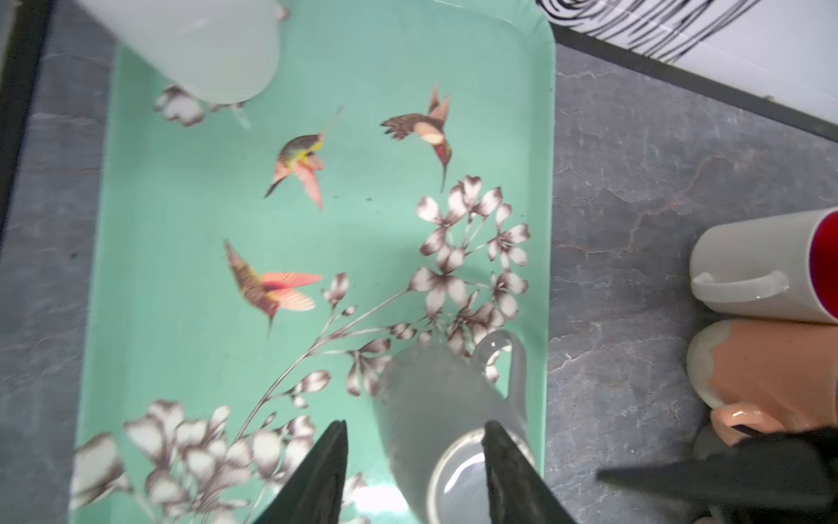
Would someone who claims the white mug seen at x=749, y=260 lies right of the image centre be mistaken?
no

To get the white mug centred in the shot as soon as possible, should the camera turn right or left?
right

